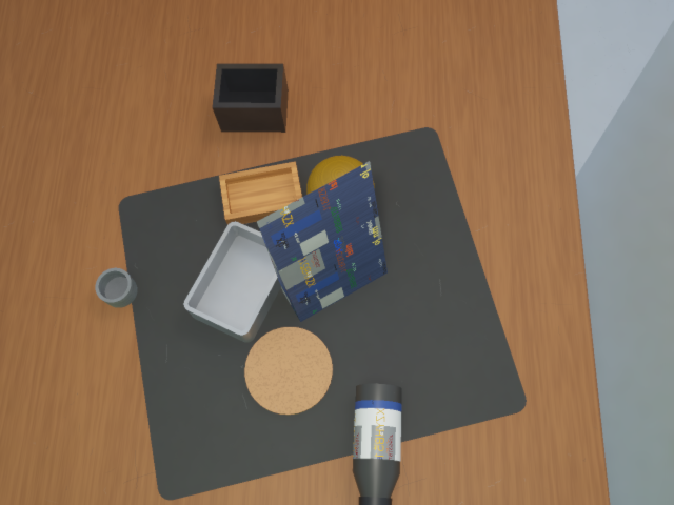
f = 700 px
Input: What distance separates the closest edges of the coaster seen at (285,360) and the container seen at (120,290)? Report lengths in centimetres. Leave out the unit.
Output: 13.6
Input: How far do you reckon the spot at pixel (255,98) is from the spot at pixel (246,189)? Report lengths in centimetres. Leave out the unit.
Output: 11.6
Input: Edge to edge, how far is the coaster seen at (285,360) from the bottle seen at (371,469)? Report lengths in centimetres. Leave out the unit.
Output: 3.0
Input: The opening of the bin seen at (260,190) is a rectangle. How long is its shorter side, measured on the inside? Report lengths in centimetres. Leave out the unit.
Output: 4.1
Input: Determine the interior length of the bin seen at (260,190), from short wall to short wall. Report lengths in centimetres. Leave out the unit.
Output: 7.2
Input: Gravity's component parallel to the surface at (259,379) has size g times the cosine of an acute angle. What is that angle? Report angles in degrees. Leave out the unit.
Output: 90
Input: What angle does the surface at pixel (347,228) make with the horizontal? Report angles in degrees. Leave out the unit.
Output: 79
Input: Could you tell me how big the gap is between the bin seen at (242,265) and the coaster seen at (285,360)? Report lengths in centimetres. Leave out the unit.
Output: 0.5
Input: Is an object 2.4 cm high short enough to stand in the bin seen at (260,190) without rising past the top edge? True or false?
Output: false
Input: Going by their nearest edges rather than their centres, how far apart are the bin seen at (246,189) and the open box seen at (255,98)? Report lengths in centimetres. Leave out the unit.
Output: 4.9
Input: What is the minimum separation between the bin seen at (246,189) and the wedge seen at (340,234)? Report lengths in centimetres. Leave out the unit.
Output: 6.7
